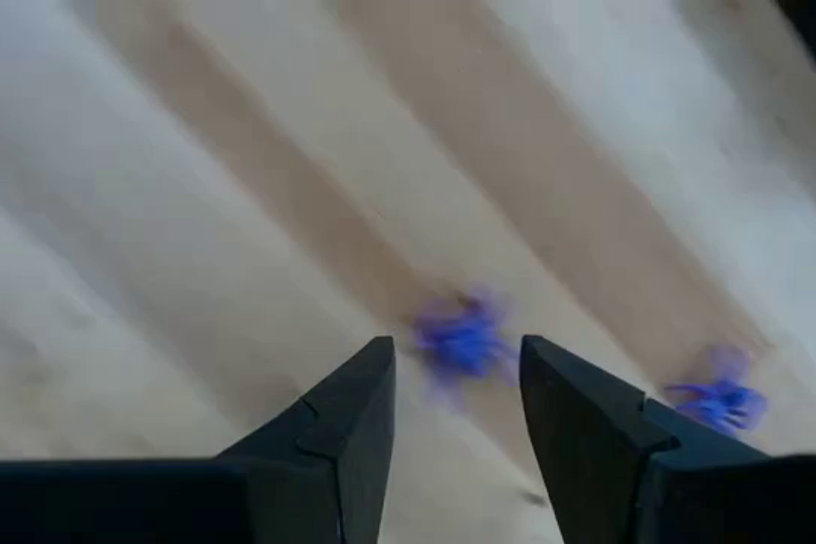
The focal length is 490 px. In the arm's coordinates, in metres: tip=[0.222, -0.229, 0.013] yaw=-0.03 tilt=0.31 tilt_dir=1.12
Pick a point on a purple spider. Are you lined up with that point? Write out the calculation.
Purple spider: pixel (464, 349)
Going straight down, the gripper lands at: (445, 333)
Gap right in the image ≈ 0.005 m
Gap up in the image ≈ -0.005 m
Image right, in the arm's axes = (cos(yaw), sin(yaw)) = (cos(-0.03), sin(-0.03)) = (1.000, -0.030)
Image up, in the arm's axes = (-sin(yaw), cos(yaw)) = (0.030, 1.000)
Move = gap right * image right + gap up * image up = 0.005 * (1.000, -0.030) + (-0.005) * (0.030, 1.000) = (0.005, -0.005) m
Target = tip + move = (0.222, -0.229) + (0.005, -0.005) = (0.227, -0.234) m
Length of the move = sqrt(0.005^2 + (-0.005)^2) = 0.007 m
Lined up (within 0.02 m)? 0.007 < 0.02, so yes
